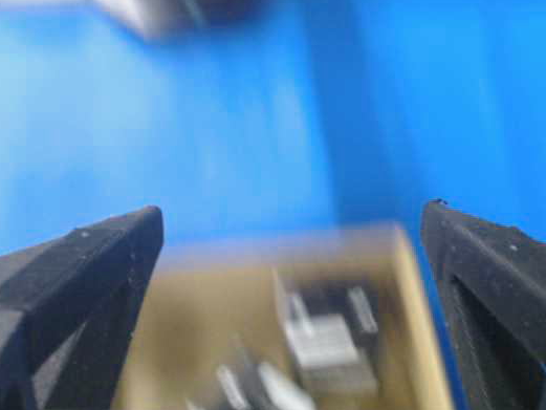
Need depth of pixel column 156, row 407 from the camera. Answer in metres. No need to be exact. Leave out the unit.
0.43
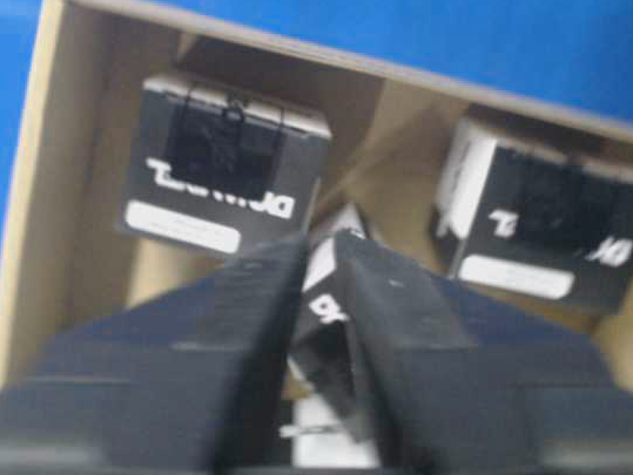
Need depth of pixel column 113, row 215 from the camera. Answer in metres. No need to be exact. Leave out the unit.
0.29
